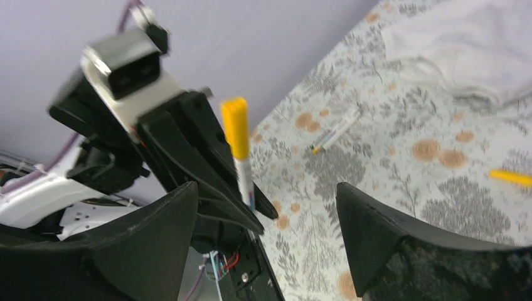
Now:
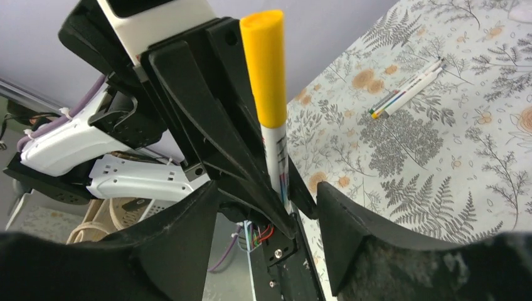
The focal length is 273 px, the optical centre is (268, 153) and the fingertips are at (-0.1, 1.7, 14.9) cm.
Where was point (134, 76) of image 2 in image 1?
[124, 139]
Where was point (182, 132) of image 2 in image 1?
[167, 175]
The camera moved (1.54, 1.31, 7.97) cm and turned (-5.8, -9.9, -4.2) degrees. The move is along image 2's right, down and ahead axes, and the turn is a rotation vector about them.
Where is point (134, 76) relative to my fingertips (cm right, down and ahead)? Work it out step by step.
Same point in image 1: (124, 139)
Lens distortion: small
With the camera's turn undone = (124, 139) rotated by (5.8, 9.9, 4.2) degrees = (181, 105)
Disparity in x = 181 − 134 = 47 px
Pixels from centre = 181 − 268 = -87 px
Depth = (focal length × move right − pixels from centre × move ahead) / disparity = (273 × 1.54 − (-87) × 7.97) / 47 = (420.42 − (-693.39)) / 47 = 1113.81 / 47 = 23.7 cm
Right of the camera = (x − centre x) × depth / focal length = (134 − 268) × 23.7 / 273 = -11.6 cm
Down from the camera = (y − centre y) × depth / focal length = (76 − 153) × 23.7 / 273 = -6.7 cm
From the fingertips = (right, down, depth) − fingertips = (-11.6, -6.7, 23.7) − (-0.1, 1.7, 14.9) = (-11.5, -8.4, 8.8) cm
Between the fingers? no
